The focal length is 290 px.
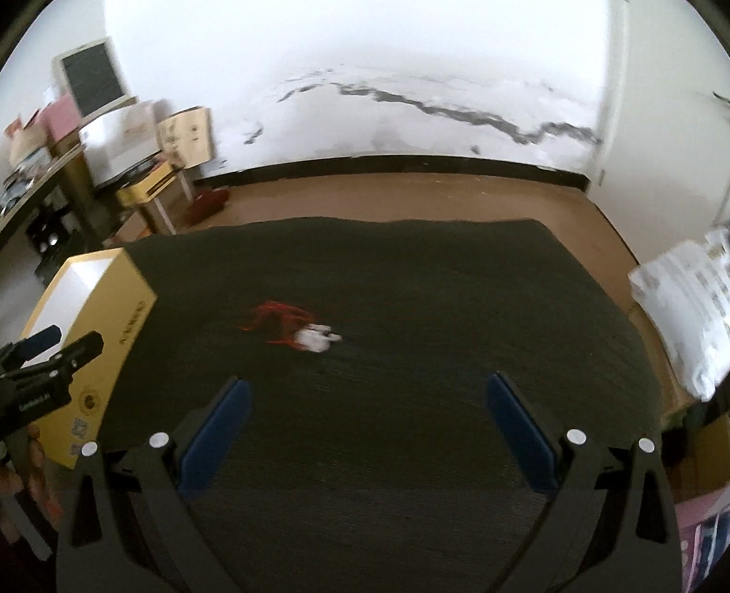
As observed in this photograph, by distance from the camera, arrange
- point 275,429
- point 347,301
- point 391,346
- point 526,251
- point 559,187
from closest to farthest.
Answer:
point 275,429 → point 391,346 → point 347,301 → point 526,251 → point 559,187

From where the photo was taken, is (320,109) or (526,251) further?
(320,109)

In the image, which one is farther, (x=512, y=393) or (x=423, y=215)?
(x=423, y=215)

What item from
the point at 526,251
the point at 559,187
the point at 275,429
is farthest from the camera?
the point at 559,187

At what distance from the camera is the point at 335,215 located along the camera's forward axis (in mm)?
1271

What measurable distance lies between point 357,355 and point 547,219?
131.2 cm

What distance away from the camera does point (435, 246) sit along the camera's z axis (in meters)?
0.392

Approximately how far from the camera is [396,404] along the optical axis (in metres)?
0.254

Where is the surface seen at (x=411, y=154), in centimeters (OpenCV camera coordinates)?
(24.9, -76.9, 141.9)

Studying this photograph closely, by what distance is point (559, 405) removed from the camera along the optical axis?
227mm

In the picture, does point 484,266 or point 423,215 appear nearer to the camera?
point 484,266

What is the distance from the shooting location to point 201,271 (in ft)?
1.332

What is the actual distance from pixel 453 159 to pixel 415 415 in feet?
4.922

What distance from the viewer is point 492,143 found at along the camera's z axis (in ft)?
4.241

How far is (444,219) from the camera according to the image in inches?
46.67

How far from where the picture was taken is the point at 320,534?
0.177m

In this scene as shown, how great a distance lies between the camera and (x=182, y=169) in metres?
1.273

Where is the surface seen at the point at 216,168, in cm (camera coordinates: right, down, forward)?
(-95.1, -81.3, 153.6)

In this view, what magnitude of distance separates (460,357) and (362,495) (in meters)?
0.165

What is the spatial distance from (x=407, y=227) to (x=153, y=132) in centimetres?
170.6

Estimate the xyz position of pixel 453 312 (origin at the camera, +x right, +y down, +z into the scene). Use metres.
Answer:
(0.100, 0.019, 0.316)

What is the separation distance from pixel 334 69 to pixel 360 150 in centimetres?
48.1

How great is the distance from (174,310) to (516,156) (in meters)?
1.680
